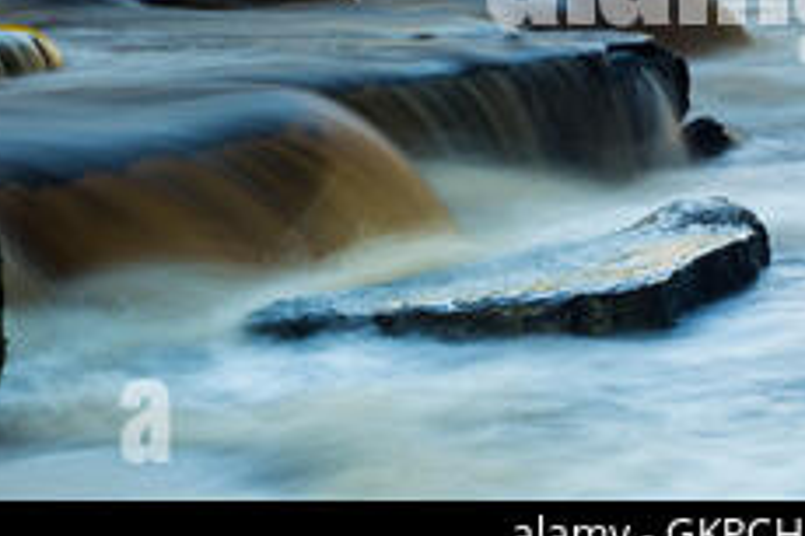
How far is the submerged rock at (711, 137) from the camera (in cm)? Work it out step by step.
Opposite edges: (682, 139), (734, 139)
Actual span: about 29.3 cm
Apparent span = 734 - 682 = 52 px
Focal length: about 1930 px
Distance from the camera = focal length * actual span / apparent span = 1930 * 29.3 / 52 = 1087.5 cm
